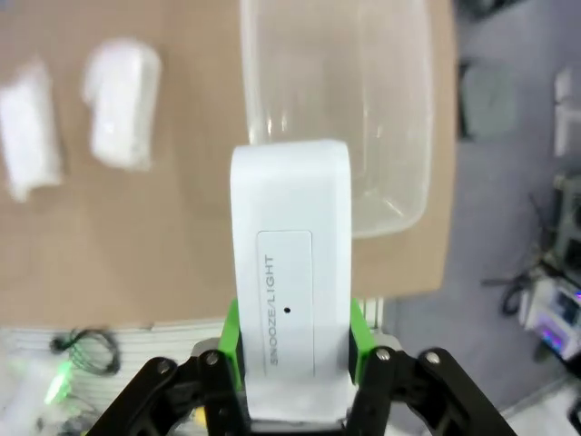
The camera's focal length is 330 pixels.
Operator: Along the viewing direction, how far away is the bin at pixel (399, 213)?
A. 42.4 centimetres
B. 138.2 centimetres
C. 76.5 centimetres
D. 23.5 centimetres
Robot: A
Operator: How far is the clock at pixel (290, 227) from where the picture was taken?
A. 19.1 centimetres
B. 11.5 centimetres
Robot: B
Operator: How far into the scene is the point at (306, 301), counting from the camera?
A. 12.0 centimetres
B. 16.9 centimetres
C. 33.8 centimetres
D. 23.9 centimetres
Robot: A
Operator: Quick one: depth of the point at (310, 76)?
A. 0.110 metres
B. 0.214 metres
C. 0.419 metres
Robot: C
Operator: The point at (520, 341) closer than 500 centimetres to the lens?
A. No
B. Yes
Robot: B
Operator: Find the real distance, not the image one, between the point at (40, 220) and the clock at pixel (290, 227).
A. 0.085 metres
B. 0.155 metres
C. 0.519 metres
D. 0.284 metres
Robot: C
